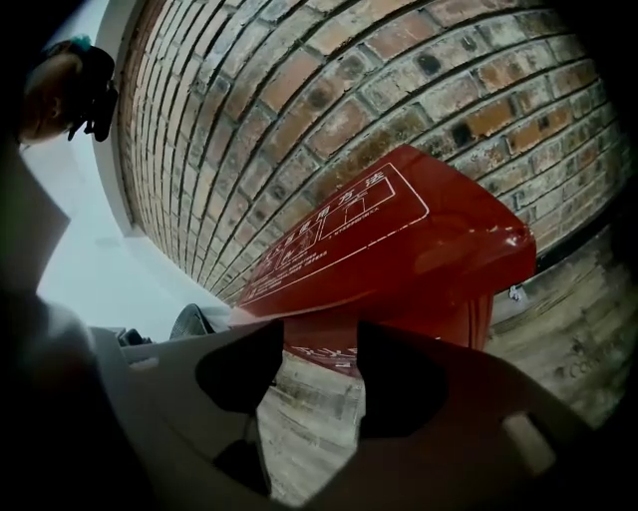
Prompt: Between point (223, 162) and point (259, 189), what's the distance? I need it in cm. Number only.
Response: 11.2

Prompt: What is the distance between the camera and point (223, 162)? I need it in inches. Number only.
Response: 11.1

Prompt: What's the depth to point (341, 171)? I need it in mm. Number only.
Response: 247

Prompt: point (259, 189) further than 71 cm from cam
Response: Nope

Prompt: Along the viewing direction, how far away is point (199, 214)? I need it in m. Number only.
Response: 0.424

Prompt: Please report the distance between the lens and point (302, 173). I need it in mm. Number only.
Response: 267

